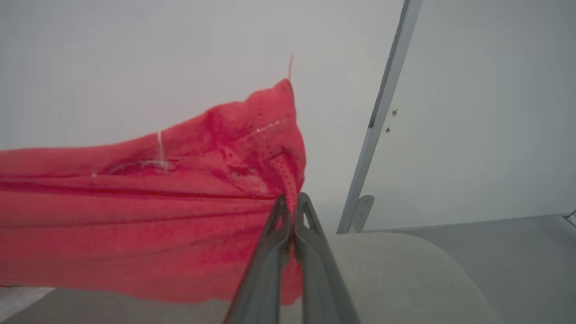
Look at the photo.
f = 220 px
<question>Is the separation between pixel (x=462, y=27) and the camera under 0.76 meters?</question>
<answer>yes</answer>
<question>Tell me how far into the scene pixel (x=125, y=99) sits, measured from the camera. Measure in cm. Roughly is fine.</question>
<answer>It's about 30 centimeters away.</answer>
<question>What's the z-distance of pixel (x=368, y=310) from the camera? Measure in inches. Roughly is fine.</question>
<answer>It's 10 inches away.</answer>
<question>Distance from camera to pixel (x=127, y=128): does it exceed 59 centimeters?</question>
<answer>no</answer>
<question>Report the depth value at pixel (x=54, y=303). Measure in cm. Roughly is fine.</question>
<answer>Close to 24 centimeters.</answer>
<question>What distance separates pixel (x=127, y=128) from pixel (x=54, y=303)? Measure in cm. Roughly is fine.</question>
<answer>About 23 centimeters, straight-line.</answer>
